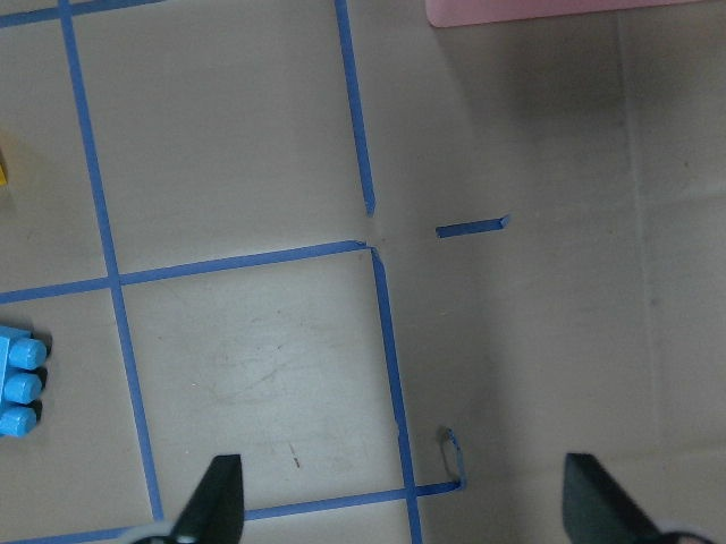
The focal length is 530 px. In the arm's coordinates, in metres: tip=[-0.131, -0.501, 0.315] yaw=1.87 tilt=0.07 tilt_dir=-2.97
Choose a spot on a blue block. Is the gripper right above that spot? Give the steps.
Blue block: at (24, 354)
Going straight down, the gripper lands at: (379, 321)
Offset right in the picture ≈ -0.310 m
Offset up in the picture ≈ -0.019 m
Picture right, in the arm's axes = (cos(yaw), sin(yaw)) = (cos(1.87), sin(1.87)) = (-0.295, 0.956)
Picture up, in the arm's axes = (-sin(yaw), cos(yaw)) = (-0.956, -0.295)
Move = offset right × picture right + offset up × picture up = -0.310 × (-0.295, 0.956) + (-0.019) × (-0.956, -0.295) = (0.110, -0.291) m
Target = tip + move = (-0.131, -0.501) + (0.110, -0.291) = (-0.021, -0.792) m
Distance to move = √(0.110² + (-0.291)²) = 0.311 m
Lined up (within 0.02 m)? 0.311 ≥ 0.02, so no
